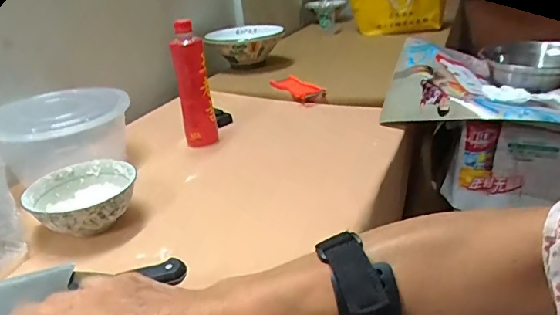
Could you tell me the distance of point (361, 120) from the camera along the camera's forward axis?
0.873m

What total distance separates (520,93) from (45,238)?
76.4 cm

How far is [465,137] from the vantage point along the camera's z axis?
2.710 ft

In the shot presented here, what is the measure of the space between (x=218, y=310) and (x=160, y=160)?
778mm

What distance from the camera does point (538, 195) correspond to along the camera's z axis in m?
0.818

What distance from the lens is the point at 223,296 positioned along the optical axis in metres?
0.261

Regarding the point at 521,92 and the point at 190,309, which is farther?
the point at 521,92

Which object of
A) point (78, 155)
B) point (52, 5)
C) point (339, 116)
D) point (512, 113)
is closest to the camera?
point (512, 113)

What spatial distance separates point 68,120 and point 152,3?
583 mm

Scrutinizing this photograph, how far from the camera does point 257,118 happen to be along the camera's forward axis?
0.962 meters

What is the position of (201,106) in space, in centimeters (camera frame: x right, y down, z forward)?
(-14.7, -9.6, 84.4)

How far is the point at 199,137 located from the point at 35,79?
0.712 m

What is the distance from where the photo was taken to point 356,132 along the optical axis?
0.870 meters

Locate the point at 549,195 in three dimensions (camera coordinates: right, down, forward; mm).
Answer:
(486, 69, 810)

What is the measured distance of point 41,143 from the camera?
2.452 feet

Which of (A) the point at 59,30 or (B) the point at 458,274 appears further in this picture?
(A) the point at 59,30

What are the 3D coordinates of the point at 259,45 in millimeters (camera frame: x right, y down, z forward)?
(-57, -315, 1261)

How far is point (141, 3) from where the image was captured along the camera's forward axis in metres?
1.222

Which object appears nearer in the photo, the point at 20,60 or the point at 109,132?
the point at 109,132

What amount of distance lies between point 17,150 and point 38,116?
6.7 cm

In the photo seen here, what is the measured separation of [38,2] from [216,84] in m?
0.525

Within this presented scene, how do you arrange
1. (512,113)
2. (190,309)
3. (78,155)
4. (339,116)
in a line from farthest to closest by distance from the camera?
(339,116) → (78,155) → (512,113) → (190,309)

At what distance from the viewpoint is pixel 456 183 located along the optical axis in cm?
86.8
